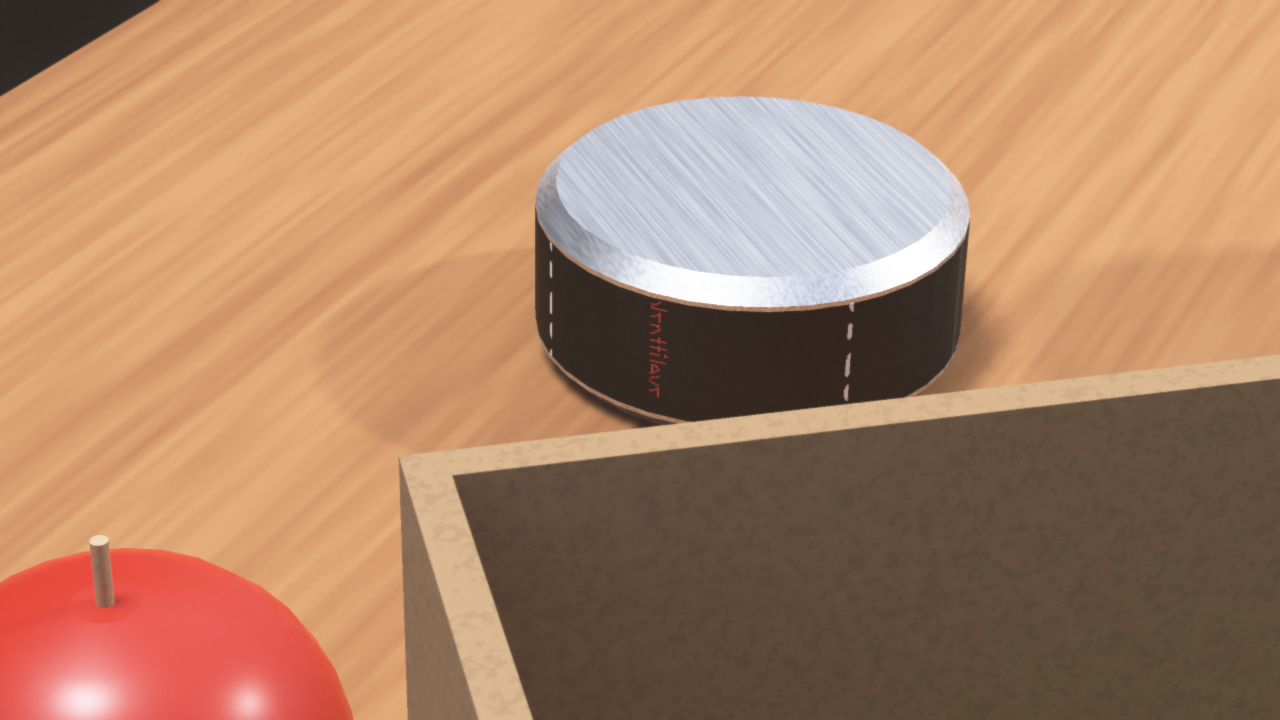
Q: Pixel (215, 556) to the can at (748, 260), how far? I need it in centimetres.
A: 11.1 centimetres.
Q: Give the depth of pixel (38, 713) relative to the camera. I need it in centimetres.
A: 35.8 centimetres.
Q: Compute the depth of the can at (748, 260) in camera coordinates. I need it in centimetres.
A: 51.1 centimetres.
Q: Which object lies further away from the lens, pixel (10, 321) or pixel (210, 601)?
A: Pixel (10, 321).
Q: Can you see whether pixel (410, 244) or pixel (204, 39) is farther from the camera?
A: Pixel (204, 39).
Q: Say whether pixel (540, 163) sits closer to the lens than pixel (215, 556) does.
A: No.
